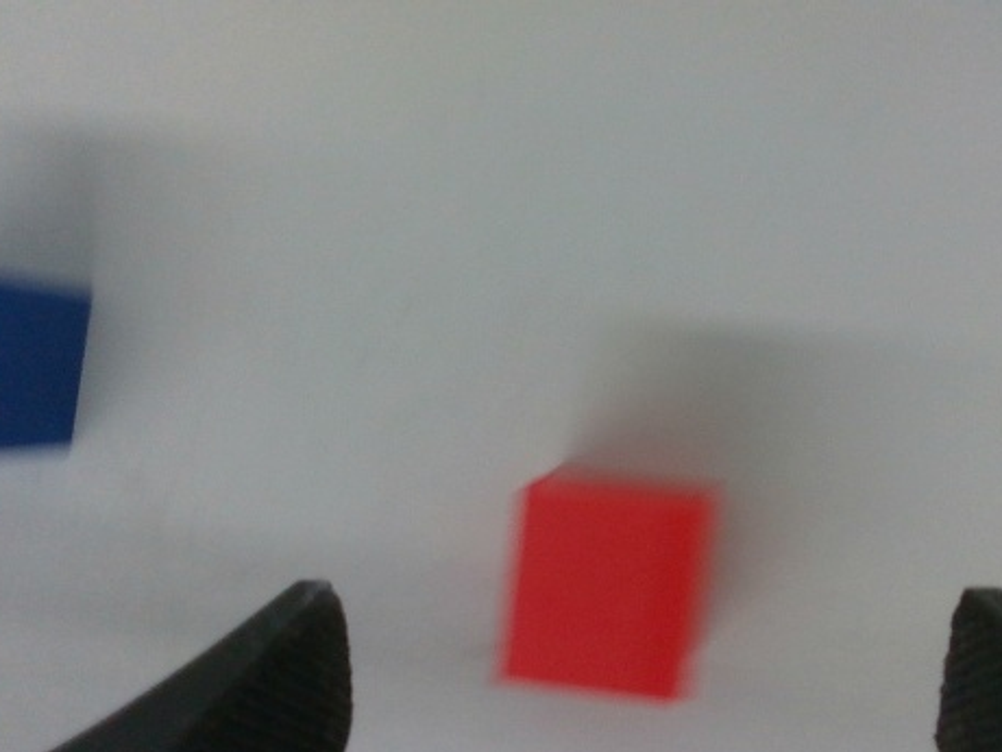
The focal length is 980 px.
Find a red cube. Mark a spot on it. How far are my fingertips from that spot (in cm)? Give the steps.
Where the fingertips would meet: pixel (641, 663), depth ≈ 11.9 cm
Red cube: pixel (617, 532), depth ≈ 23.2 cm
Forward = object depth - fingertip depth = 23.2 - 11.9 = 11.3 cm
Right of the fingertips ≈ 0.1 cm
Down from the fingertips ≈ 0.0 cm
Distance = √(forward² + right² + down²) = √(11.3² + 0.1² + 0.0²) = 11.3 cm
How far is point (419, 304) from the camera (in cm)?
30.6
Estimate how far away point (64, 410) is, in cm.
31.3
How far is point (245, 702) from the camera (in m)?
0.09
